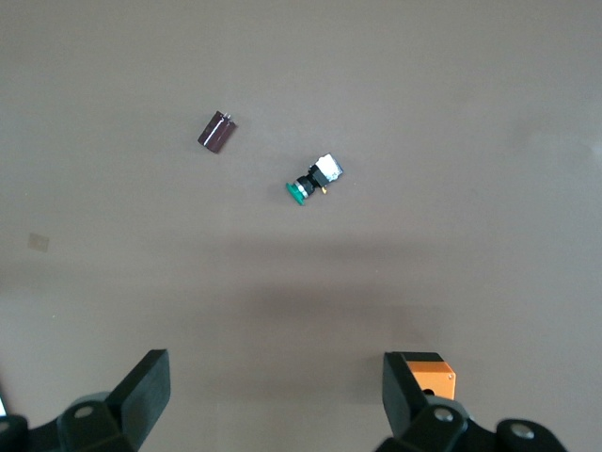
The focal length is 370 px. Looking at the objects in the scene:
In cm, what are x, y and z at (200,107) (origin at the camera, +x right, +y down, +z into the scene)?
(-14.6, -17.1, 51.8)

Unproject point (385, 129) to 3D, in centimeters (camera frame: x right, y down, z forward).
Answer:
(11.8, -14.1, 52.4)

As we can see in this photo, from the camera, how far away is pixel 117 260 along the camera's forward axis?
1.790ft

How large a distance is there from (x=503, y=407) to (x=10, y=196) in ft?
2.717

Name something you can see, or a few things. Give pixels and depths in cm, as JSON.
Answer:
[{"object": "dark cylinder", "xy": [216, 132], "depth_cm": 50.1}, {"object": "orange cube", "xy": [431, 373], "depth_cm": 51.3}, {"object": "green-capped button", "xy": [313, 180], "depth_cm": 51.0}]

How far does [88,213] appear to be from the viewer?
1.758 ft

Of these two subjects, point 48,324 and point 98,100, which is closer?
point 98,100

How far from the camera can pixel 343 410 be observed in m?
0.580

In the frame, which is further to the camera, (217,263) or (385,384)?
(217,263)

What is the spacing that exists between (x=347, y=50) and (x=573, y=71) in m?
0.326

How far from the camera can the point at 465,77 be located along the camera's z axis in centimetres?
51.6

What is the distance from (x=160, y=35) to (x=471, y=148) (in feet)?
1.549

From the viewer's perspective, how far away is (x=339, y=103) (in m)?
0.519

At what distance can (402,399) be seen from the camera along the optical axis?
119 millimetres

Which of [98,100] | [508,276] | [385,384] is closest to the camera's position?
[385,384]

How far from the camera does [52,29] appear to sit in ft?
1.650

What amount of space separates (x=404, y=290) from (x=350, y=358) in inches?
5.37

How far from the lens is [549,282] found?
55.6 cm
